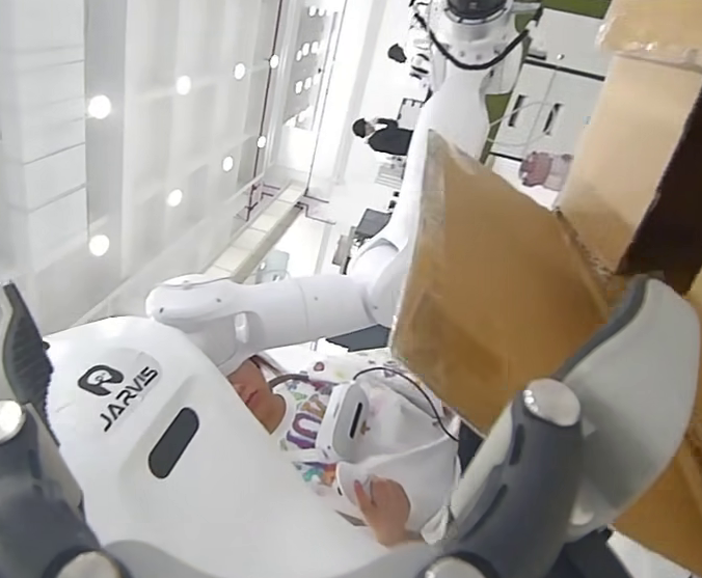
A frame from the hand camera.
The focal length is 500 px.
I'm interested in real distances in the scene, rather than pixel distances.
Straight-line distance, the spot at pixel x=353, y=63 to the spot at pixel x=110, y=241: 13.7 ft.
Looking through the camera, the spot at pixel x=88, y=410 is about 1.2 ft away.
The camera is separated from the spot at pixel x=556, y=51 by 5.4 ft.
